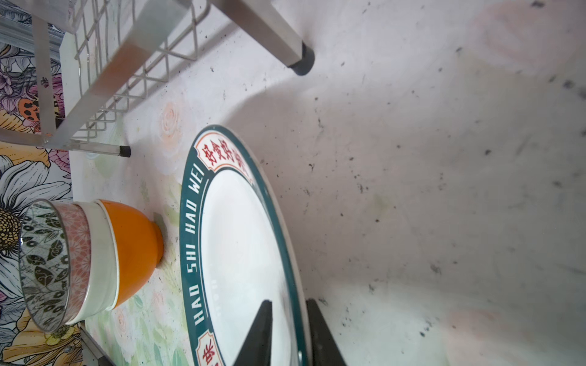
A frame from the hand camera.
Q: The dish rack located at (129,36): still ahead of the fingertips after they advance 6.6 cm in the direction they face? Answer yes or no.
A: No
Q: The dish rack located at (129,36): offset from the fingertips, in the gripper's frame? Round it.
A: 7 cm to the left, 10 cm up and 5 cm forward
